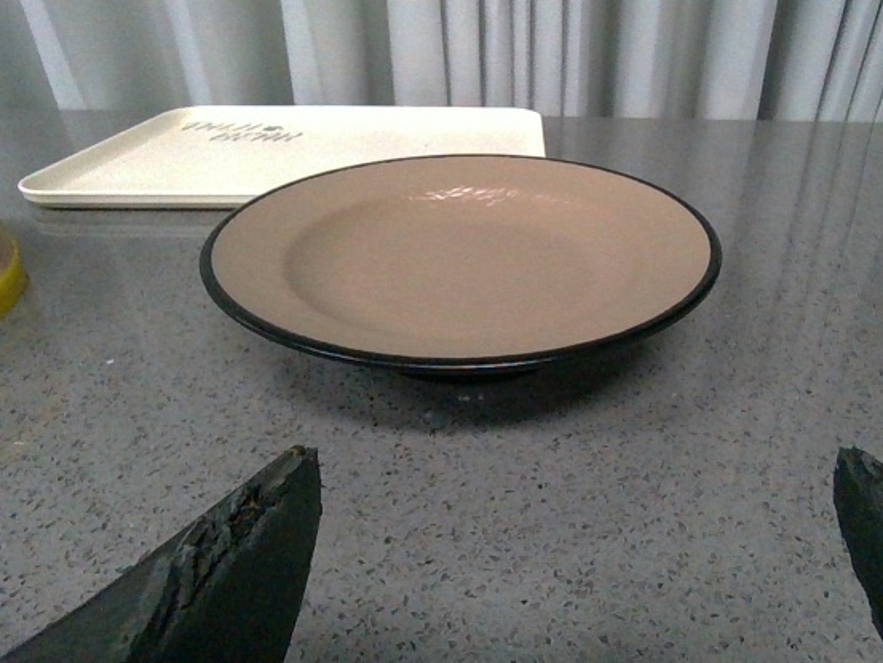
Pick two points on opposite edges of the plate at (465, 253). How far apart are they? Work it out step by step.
Real size ≈ 20.7 cm
Edge pixels: (200, 266), (720, 266)
Apparent size = 720 − 200 = 520 px
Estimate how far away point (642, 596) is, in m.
0.177
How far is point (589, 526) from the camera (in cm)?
20.0
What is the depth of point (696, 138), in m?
0.629
